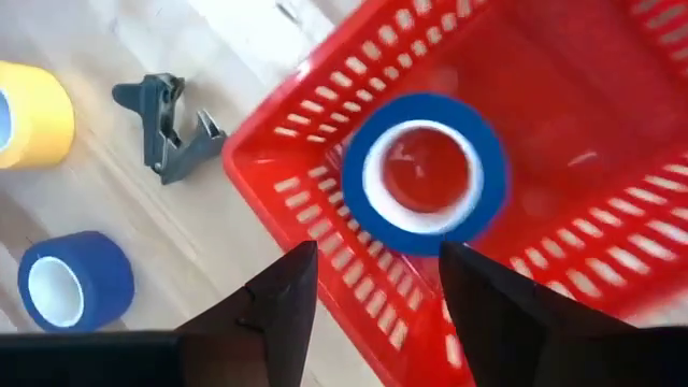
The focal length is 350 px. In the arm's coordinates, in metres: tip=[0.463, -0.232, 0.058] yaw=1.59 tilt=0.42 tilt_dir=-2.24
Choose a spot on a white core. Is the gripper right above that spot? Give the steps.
White core: pixel (424, 176)
Going straight down, the gripper lands at: (395, 239)
Gap right in the image ≈ 0.006 m
Gap up in the image ≈ 0.023 m
Image right, in the arm's axes = (cos(yaw), sin(yaw)) = (cos(1.59), sin(1.59)) = (-0.019, 1.000)
Image up, in the arm's axes = (-sin(yaw), cos(yaw)) = (-1.000, -0.019)
Move = gap right * image right + gap up * image up = 0.006 * (-0.019, 1.000) + 0.023 * (-1.000, -0.019) = (-0.023, 0.006) m
Target = tip + move = (0.463, -0.232) + (-0.023, 0.006) = (0.440, -0.226) m
Distance to move = sqrt((-0.023)^2 + 0.006^2) = 0.024 m
Lined up (within 0.02 m)? 0.024 >= 0.02, so no
